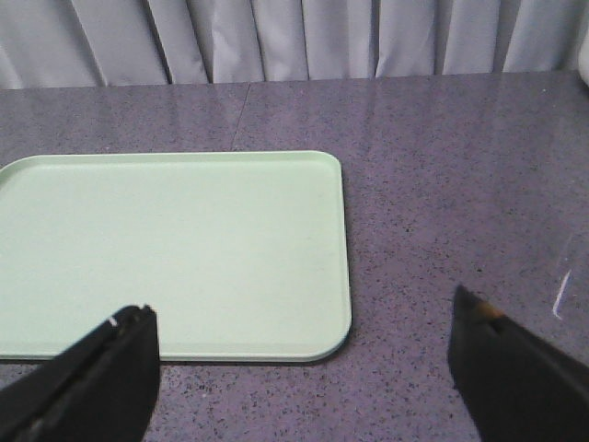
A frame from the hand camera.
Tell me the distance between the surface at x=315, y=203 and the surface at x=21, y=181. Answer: Roughly 0.319 metres.
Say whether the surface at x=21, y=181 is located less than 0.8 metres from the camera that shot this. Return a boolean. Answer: True
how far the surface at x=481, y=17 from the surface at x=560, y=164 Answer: Roughly 0.268 metres.
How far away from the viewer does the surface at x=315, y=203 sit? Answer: Roughly 0.445 metres.
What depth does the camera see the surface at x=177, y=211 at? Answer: Roughly 0.439 metres.
